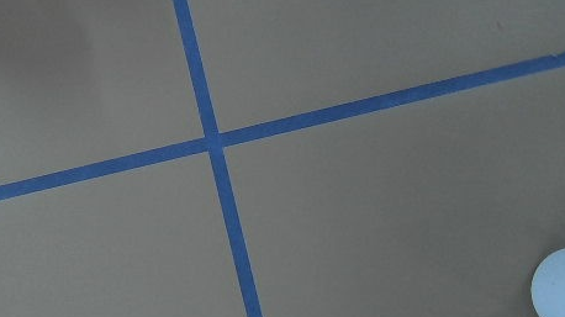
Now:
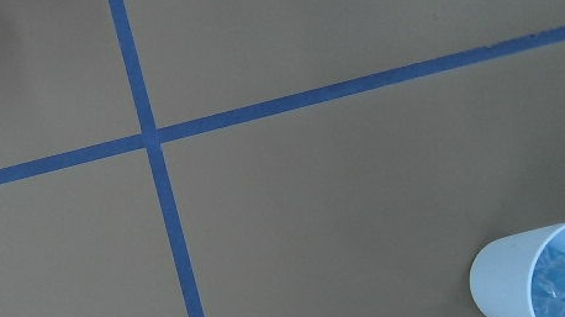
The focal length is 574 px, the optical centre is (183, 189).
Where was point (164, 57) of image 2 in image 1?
[228, 64]
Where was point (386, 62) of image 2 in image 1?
[449, 70]
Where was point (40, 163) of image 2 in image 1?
[107, 164]
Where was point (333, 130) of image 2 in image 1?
[394, 137]
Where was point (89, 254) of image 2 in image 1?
[152, 253]
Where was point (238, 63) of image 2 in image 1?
[300, 70]
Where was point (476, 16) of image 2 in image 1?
[542, 25]
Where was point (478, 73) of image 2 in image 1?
[543, 82]
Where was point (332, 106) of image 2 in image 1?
[393, 113]
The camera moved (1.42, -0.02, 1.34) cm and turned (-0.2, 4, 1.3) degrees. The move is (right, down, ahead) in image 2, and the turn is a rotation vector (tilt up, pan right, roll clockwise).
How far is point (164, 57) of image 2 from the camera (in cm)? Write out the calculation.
Same point in image 1: (228, 64)
Lens distortion: small
Without the rotation = (228, 64) rotated by (0.2, -4, -1.3) degrees = (185, 62)
Parallax in x = 185 - 164 = 21 px
Pixels from centre = 185 - 183 = 2 px
Depth = (focal length * move right - pixels from centre * move ahead) / parallax = (574 * 1.42 - 2 * 1.34) / 21 = (815.08 - 2.68) / 21 = 812.4 / 21 = 38.7 cm
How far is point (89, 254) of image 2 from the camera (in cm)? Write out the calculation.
Same point in image 1: (152, 253)
Lens distortion: small
Without the rotation = (152, 253) rotated by (0.2, -4, -1.3) degrees = (113, 253)
Parallax in x = 113 - 89 = 24 px
Pixels from centre = 113 - 183 = -70 px
Depth = (focal length * move right - pixels from centre * move ahead) / parallax = (574 * 1.42 - (-70) * 1.34) / 24 = (815.08 - (-93.8)) / 24 = 908.88 / 24 = 37.9 cm
